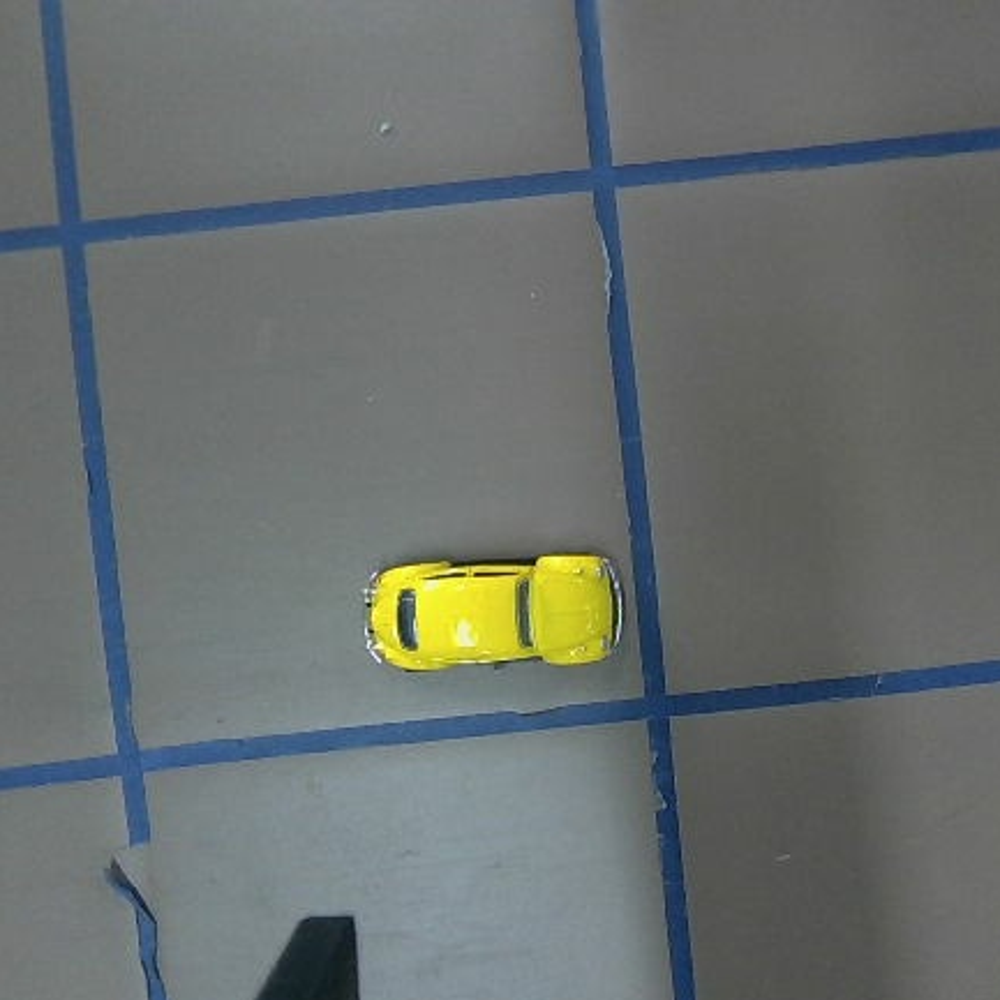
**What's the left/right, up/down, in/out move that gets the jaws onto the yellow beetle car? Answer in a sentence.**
Head 3.0 cm left, 0.2 cm up and 30.6 cm forward.

